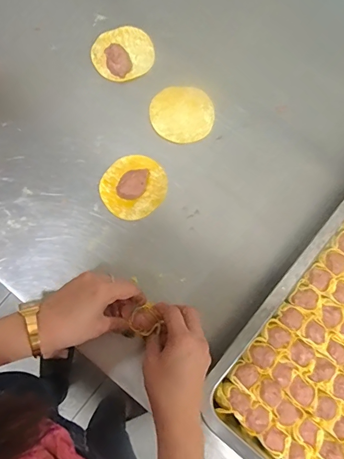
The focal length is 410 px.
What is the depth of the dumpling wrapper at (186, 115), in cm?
54.0
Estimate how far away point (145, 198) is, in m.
0.497
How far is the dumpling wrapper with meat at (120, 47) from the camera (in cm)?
54.8
